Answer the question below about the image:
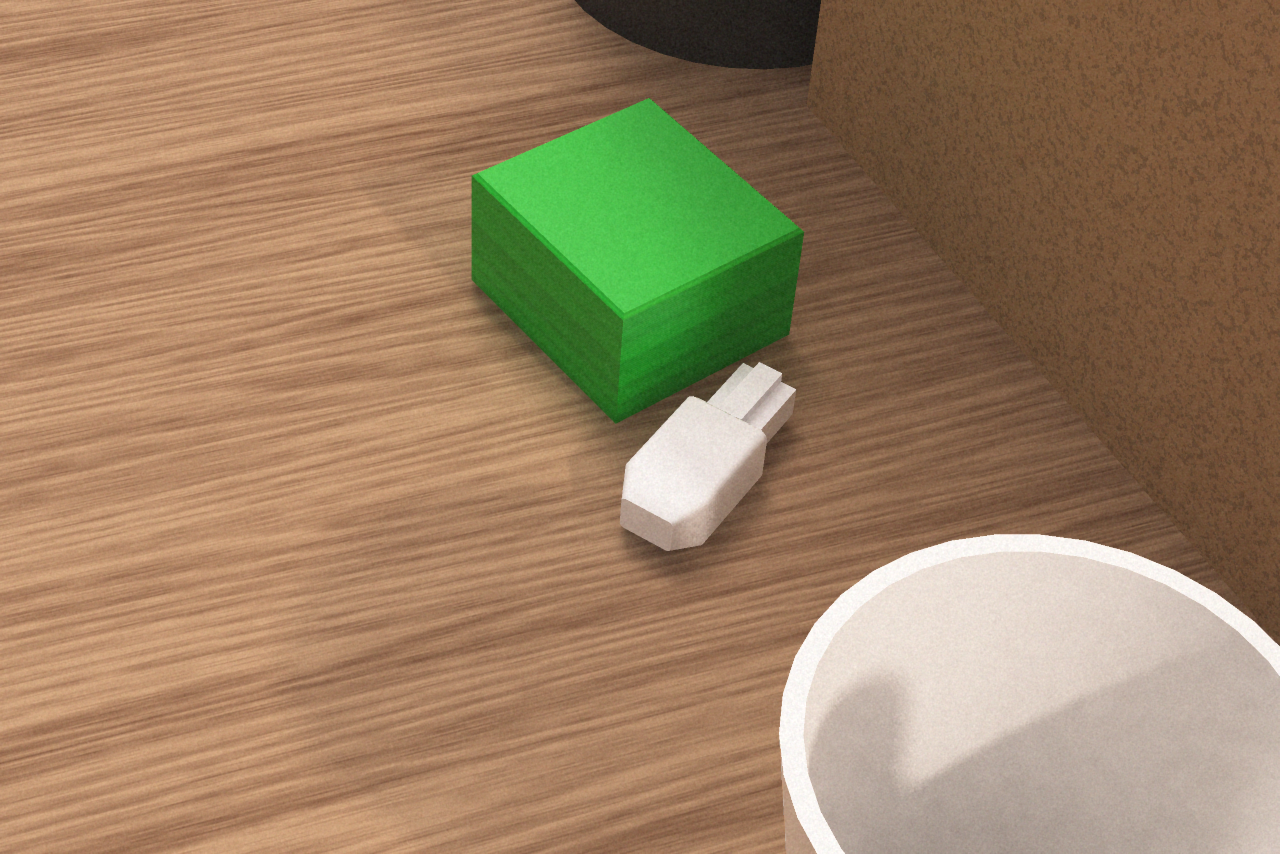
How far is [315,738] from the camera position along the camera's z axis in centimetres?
36.9

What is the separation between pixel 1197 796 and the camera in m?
0.310

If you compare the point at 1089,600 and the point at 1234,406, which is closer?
the point at 1089,600

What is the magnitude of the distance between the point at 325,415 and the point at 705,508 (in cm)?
7.6

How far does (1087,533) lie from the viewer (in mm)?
409

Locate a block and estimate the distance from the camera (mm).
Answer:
(633,257), 411 mm

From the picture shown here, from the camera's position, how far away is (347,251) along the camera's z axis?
44.9 cm

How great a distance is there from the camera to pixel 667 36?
49.5cm

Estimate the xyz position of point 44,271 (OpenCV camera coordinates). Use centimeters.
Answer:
(-11.6, -3.0, 44.0)

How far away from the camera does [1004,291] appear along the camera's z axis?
44.0 centimetres

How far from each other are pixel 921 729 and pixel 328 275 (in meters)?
0.176

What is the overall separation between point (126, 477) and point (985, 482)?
0.513 feet

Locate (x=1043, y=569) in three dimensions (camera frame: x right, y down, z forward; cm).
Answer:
(5.4, 1.9, 30.4)

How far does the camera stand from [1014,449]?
1.386ft

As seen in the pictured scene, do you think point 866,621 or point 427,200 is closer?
point 866,621

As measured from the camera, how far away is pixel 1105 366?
1.365 feet

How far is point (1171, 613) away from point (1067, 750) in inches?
1.27

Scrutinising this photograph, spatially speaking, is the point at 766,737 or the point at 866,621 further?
the point at 766,737
